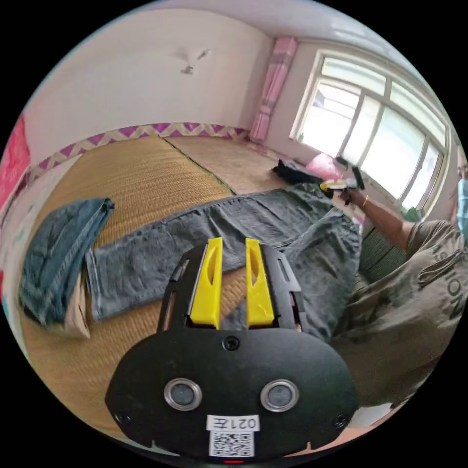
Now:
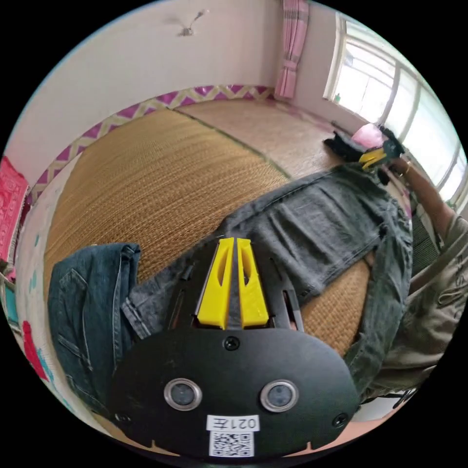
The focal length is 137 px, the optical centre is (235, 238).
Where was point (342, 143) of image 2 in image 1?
[284, 166]
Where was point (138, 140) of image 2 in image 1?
[130, 155]
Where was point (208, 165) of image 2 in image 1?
[171, 175]
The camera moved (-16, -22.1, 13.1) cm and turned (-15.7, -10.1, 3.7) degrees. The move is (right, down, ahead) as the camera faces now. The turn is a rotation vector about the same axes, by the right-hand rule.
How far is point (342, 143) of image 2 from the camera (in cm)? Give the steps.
In image 1: (284, 166)
Lens distortion: too large to triangulate
Depth by eye ≈ 53.6 cm
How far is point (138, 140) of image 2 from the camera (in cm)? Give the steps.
In image 1: (130, 155)
Lens distortion: too large to triangulate
Depth by eye ≈ 60.6 cm
